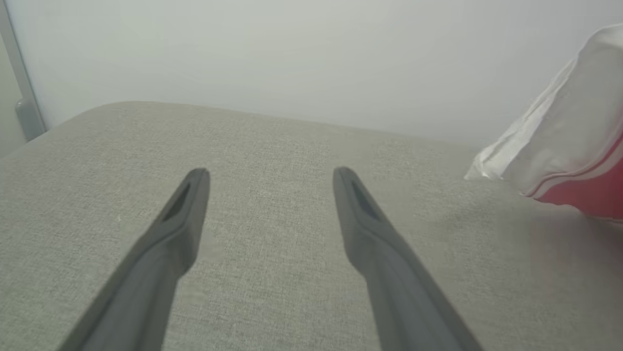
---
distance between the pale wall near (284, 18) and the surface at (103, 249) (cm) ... 46.6
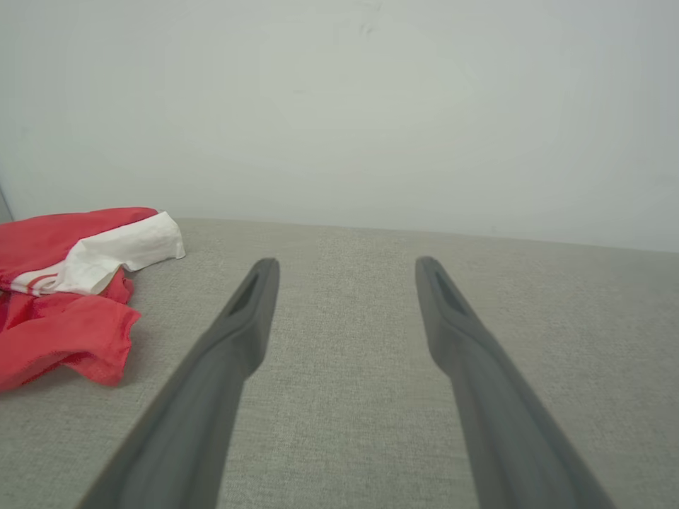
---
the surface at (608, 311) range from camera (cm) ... 32.1
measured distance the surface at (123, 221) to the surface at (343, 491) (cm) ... 35.0
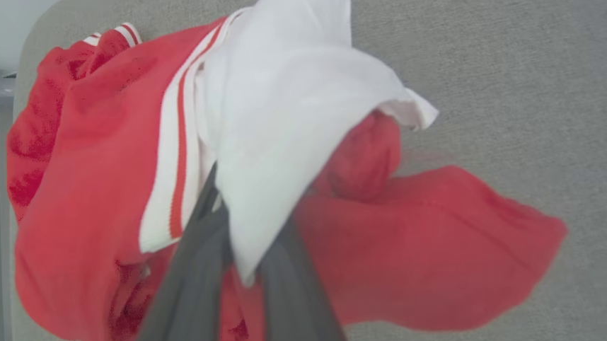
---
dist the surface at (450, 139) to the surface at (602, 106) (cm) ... 9.5
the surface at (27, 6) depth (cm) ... 46.0
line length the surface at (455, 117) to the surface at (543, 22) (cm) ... 9.4
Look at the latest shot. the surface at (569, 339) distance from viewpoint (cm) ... 21.6
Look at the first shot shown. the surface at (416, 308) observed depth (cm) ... 6.4
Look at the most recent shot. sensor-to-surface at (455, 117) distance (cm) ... 23.8
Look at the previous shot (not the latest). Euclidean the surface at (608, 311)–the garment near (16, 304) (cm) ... 51.5
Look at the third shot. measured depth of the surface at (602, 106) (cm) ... 23.3
